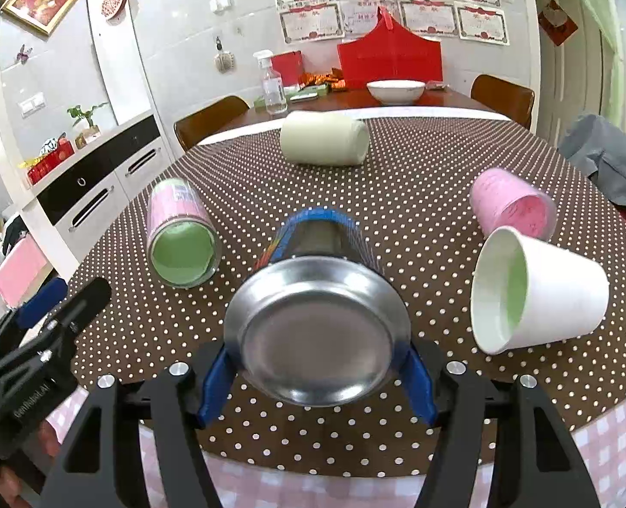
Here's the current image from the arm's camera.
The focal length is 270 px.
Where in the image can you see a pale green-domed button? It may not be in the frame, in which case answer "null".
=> null
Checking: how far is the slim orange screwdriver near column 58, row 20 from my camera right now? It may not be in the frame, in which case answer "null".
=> null
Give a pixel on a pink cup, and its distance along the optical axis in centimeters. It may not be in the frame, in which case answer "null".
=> column 511, row 205, 14.8 cm
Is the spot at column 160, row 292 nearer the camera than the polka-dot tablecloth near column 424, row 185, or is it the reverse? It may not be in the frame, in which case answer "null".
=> The spot at column 160, row 292
